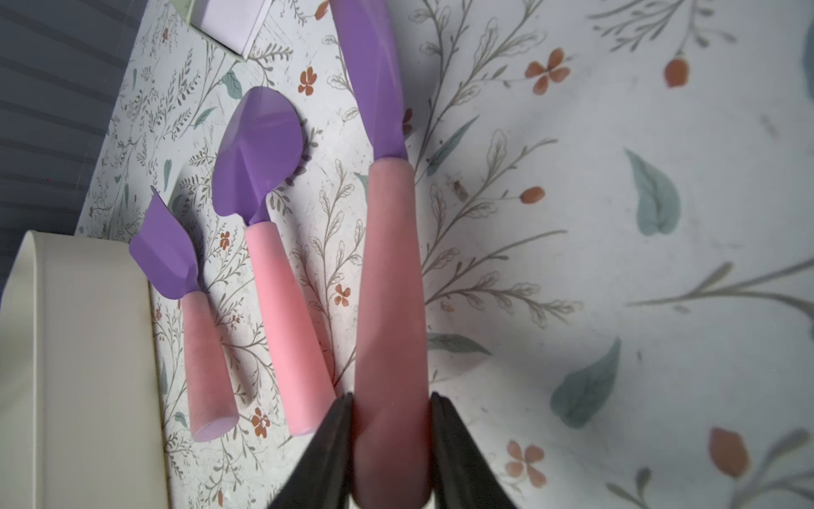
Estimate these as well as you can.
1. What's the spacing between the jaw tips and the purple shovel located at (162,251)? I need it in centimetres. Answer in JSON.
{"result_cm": 27.1}
